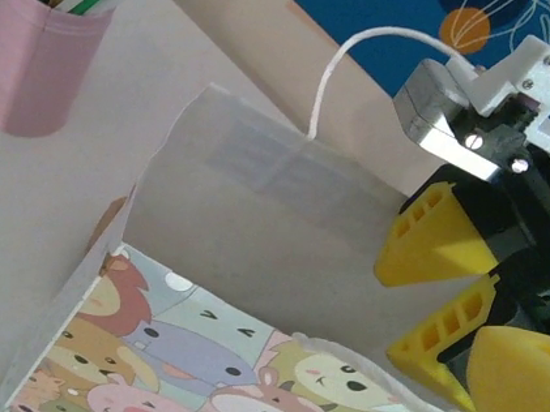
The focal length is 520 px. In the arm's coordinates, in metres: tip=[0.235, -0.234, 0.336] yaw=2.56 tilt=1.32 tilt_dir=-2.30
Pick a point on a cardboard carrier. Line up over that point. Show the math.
Cardboard carrier: at (162, 369)
Going straight down, the gripper lands: below the picture
Offset right in the picture ≈ 0.036 m
Offset up in the picture ≈ 0.055 m
Picture right, in the arm's axes = (cos(yaw), sin(yaw)) = (cos(2.56), sin(2.56)) = (-0.836, 0.549)
Picture up, in the arm's axes = (-sin(yaw), cos(yaw)) = (-0.549, -0.836)
Move = offset right × picture right + offset up × picture up = 0.036 × (-0.836, 0.549) + 0.055 × (-0.549, -0.836) = (-0.060, -0.026) m
Goal = tip + move = (0.235, -0.234) + (-0.060, -0.026) = (0.175, -0.260) m
Length of the move = √((-0.060)² + (-0.026)²) = 0.065 m
Lined up already (within 0.02 m)? 0.065 ≥ 0.02, so no
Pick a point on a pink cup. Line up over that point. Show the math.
Pink cup: at (38, 50)
Going straight down, the gripper lands: below the picture
Offset right in the picture ≈ -0.073 m
Offset up in the picture ≈ 0.349 m
Picture right, in the arm's axes = (cos(yaw), sin(yaw)) = (cos(2.56), sin(2.56)) = (-0.836, 0.549)
Picture up, in the arm's axes = (-sin(yaw), cos(yaw)) = (-0.549, -0.836)
Move = offset right × picture right + offset up × picture up = -0.073 × (-0.836, 0.549) + 0.349 × (-0.549, -0.836) = (-0.131, -0.332) m
Goal = tip + move = (0.235, -0.234) + (-0.131, -0.332) = (0.104, -0.566) m
Length of the move = √((-0.131)² + (-0.332)²) = 0.357 m
Lined up already (within 0.02 m)? 0.357 ≥ 0.02, so no
